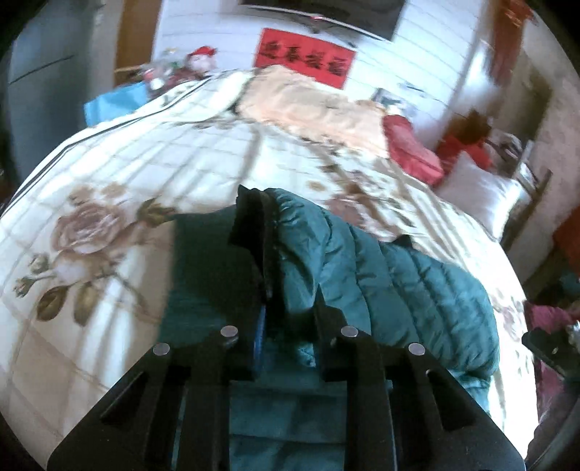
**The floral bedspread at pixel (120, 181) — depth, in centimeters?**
32.1 centimeters

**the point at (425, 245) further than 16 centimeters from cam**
yes

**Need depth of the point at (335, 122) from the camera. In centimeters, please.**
80.3 centimeters

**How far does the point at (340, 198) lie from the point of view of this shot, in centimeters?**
43.9 centimeters

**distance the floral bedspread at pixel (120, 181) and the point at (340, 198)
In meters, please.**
0.435 meters

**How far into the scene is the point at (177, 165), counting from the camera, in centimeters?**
39.2 centimeters

